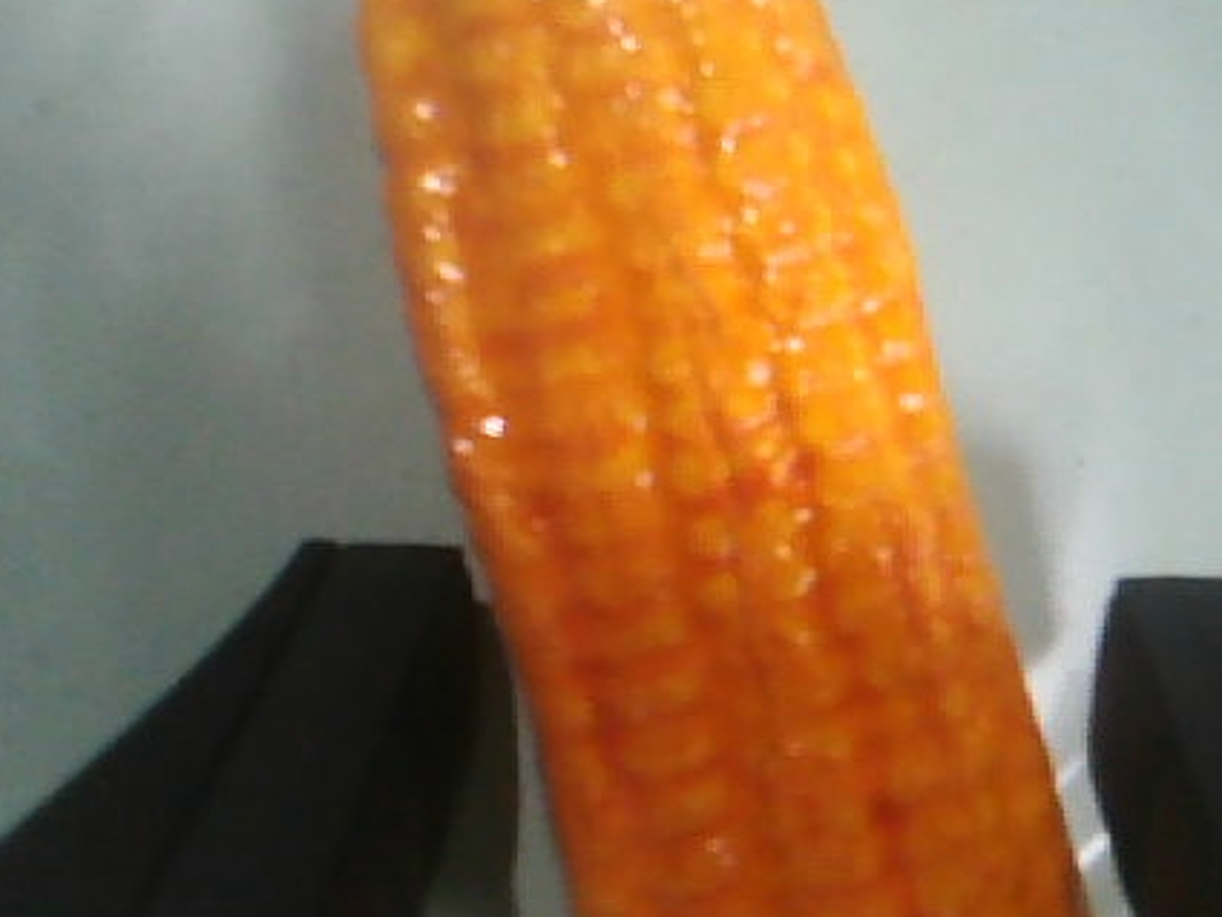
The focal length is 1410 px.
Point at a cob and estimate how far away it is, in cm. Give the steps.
Pixel: (657, 265)
Opposite edges: (468, 516), (939, 385)
Apparent size = √((939 - 468)² + (516 - 385)²) = 489 px
Physical size ≈ 3.6 cm
Distance from the camera = focal length × physical size / apparent size = 1410 × 3.6 / 489 = 10.4 cm
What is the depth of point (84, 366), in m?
0.122
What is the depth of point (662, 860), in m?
0.096
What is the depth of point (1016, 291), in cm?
14.5
